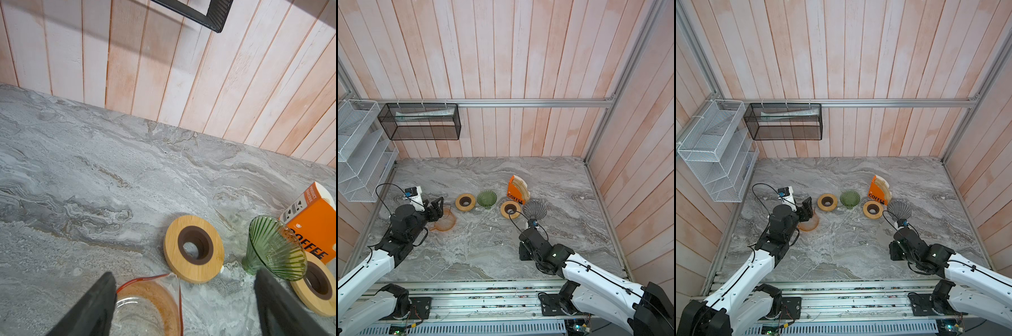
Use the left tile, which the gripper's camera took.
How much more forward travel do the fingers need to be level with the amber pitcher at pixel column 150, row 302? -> Roughly 0.093 m
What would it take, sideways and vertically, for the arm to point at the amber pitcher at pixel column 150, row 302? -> Left by 0.043 m, down by 0.172 m
